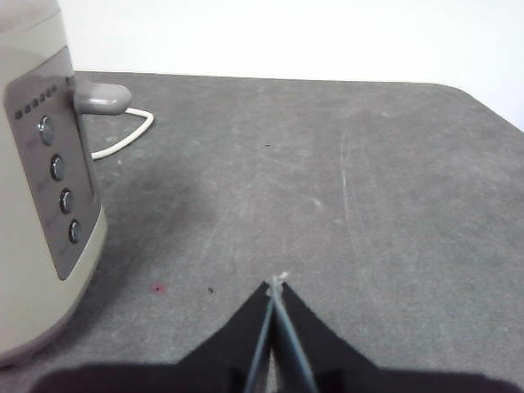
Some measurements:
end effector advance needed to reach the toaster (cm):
7
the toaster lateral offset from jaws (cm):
left: 12
